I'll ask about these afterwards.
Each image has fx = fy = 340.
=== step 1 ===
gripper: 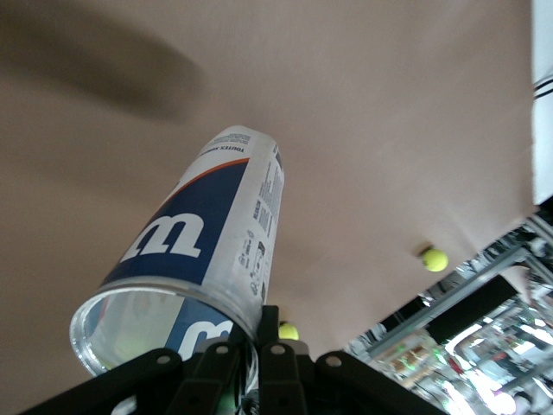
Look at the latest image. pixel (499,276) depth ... 173.8 cm
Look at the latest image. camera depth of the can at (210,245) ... 13.9 cm
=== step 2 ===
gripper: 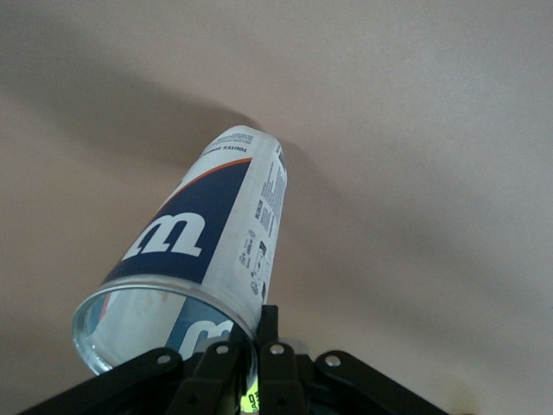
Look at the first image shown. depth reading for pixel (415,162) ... 63.0 cm
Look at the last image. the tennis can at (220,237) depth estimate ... 14.4 cm
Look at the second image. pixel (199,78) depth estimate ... 30.4 cm
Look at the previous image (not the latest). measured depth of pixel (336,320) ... 113.1 cm
